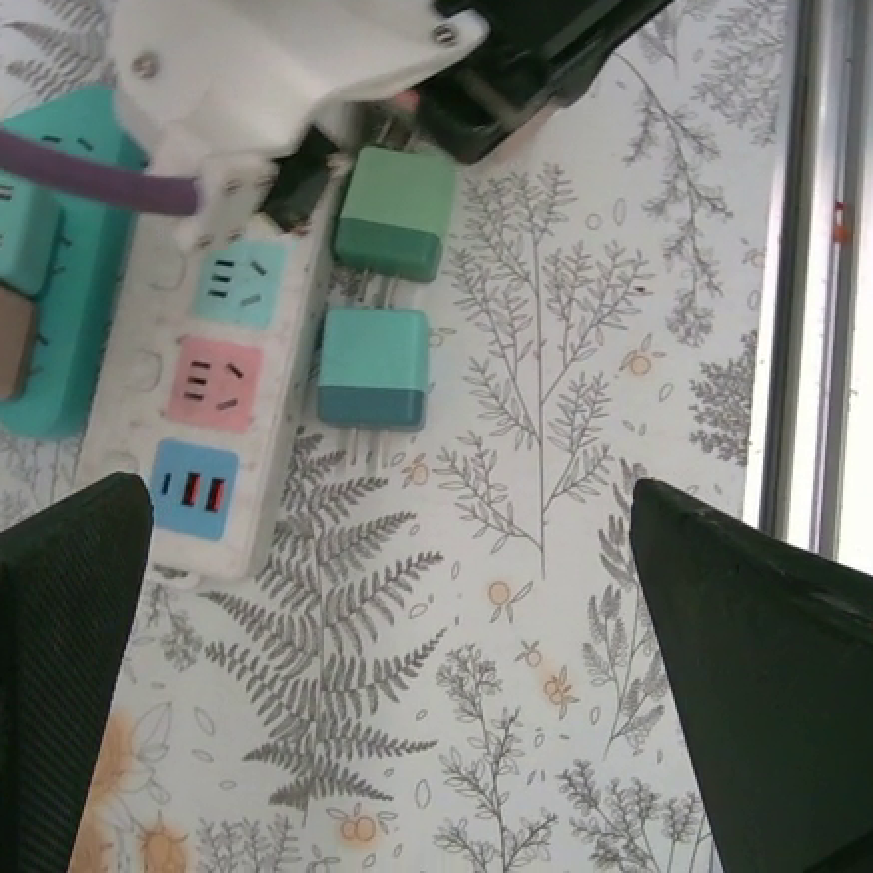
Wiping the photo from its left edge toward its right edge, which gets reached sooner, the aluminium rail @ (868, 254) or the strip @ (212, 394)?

the strip

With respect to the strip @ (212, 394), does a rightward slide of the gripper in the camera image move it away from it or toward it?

away from it

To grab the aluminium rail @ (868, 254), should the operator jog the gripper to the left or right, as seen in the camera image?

right

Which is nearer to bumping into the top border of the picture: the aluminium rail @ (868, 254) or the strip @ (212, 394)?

the aluminium rail

